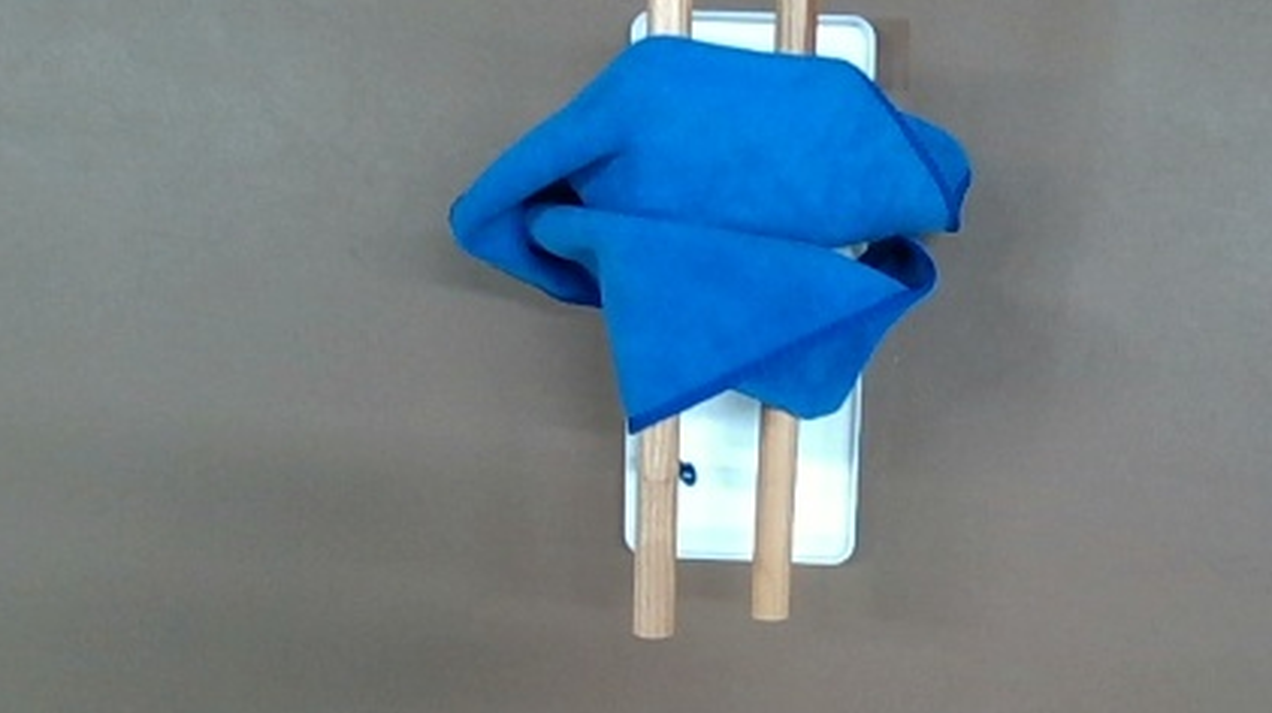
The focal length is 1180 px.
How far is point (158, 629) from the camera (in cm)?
56.0
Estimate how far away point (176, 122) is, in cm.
52.0
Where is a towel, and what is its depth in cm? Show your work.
Position in the image: (684, 197)
Edges: (600, 74), (865, 363)
Size in pixels = √((865 - 600)² + (363 - 74)²) = 392 px
True size ≈ 13.2 cm
Distance from the camera = focal length · true size / size in pixels = 1180 · 13.2 / 392 = 39.7 cm
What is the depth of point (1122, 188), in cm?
51.2
